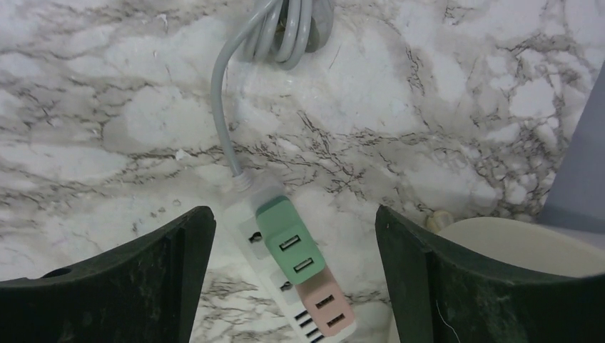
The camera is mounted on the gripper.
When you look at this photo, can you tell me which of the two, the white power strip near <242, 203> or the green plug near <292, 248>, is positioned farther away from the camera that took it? The white power strip.
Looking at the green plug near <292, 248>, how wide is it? 2.5 cm.
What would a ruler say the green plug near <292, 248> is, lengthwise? 5.5 cm.
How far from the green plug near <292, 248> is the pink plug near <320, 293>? 3.8 cm.
